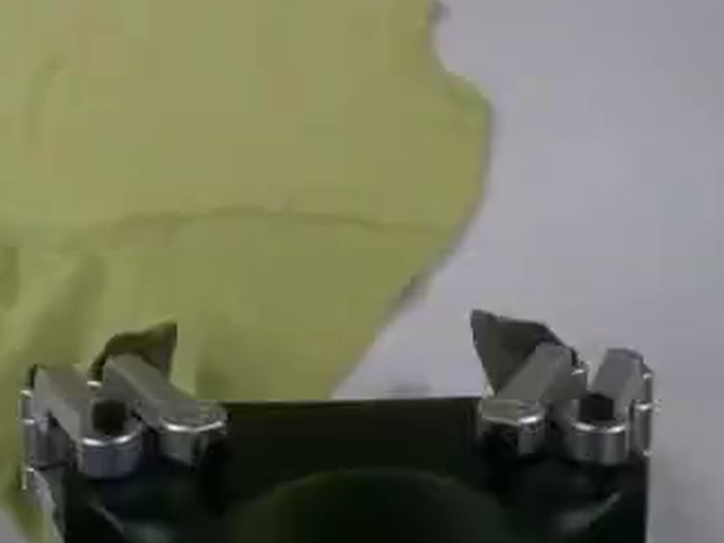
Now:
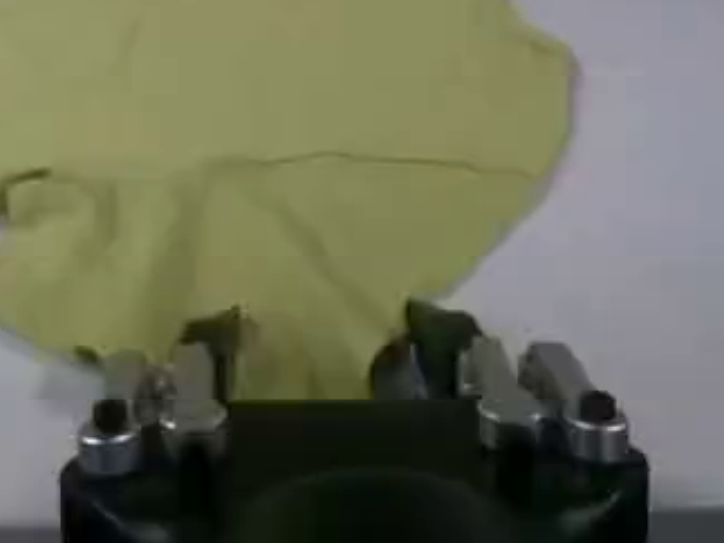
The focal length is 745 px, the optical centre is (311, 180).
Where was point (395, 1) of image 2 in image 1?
[322, 57]
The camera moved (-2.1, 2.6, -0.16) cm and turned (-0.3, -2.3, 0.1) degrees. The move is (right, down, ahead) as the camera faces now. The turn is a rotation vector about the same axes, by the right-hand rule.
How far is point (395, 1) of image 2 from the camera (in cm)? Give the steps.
Same point in image 1: (322, 57)
Lens distortion: small
Corrected for the turn = (322, 57) rotated by (0.3, 2.3, -0.1) degrees = (352, 53)
Shift in y = 53 − 1 = 52 px
Pixels from centre = 53 − 180 = -127 px
Depth = (focal length × move down − pixels from centre × move ahead) ÷ shift = (745 × 2.6 − (-127) × (-0.16)) ÷ 52 = (1937 − 20.32) ÷ 52 = 1916.68 ÷ 52 = 36.9 cm
